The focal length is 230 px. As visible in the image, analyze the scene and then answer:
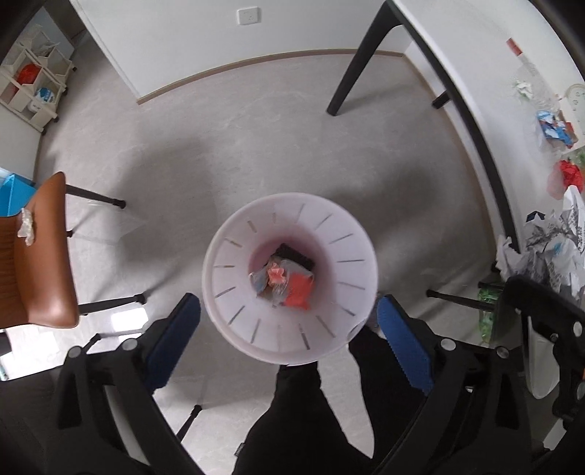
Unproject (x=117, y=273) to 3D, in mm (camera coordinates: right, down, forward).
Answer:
(-748, 156, 761)

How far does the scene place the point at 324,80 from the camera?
0.92 meters

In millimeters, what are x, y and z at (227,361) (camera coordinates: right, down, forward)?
(-244, 498, 776)

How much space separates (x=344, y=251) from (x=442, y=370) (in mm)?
337

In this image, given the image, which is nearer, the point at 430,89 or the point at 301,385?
the point at 301,385

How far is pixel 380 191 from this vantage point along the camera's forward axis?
0.88 metres

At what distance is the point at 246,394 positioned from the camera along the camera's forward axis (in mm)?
769

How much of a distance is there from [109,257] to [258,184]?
2.462 feet

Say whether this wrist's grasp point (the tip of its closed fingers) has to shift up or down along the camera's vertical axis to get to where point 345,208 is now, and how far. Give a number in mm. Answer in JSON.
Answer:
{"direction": "up", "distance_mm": 150}

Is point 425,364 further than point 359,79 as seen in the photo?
No

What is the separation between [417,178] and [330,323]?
881 mm

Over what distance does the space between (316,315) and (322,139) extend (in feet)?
2.44

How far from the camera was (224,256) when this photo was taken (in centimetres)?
34.2

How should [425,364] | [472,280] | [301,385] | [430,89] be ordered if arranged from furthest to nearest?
1. [430,89]
2. [472,280]
3. [301,385]
4. [425,364]

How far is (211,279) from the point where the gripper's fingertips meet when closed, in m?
0.21

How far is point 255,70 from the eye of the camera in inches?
35.21

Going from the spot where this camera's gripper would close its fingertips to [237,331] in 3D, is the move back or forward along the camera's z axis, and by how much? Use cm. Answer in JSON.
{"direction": "forward", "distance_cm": 17.9}

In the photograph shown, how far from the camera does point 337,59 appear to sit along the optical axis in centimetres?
94.5

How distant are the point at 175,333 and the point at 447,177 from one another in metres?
1.28

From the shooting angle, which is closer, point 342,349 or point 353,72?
point 353,72

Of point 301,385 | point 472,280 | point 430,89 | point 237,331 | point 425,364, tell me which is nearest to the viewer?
point 425,364

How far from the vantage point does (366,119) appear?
91.5cm

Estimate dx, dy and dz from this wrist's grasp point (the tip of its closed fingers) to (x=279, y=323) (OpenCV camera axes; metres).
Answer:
(-0.018, 0.131, 0.277)

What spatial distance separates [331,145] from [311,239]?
0.58 meters

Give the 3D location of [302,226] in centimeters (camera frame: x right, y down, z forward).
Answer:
(2.7, -2.2, 44.0)

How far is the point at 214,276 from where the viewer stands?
31.6cm

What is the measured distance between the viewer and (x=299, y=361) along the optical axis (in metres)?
0.28
